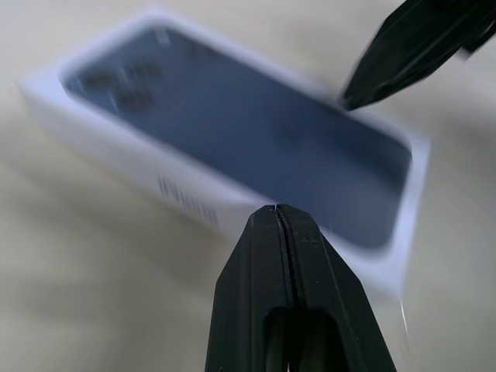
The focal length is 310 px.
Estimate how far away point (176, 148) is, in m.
0.119
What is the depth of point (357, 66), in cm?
13.7
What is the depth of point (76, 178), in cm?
12.4
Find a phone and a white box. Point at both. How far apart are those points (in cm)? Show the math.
Phone: pixel (157, 97), depth ≈ 12.8 cm
White box: pixel (187, 184), depth ≈ 11.8 cm
Difference across the image ≈ 3.9 cm
Depth difference = 12.8 - 11.8 = 1.0 cm
Distance = √(difference across the image² + depth difference²) = √(3.9² + 1.0²) = 4.0 cm
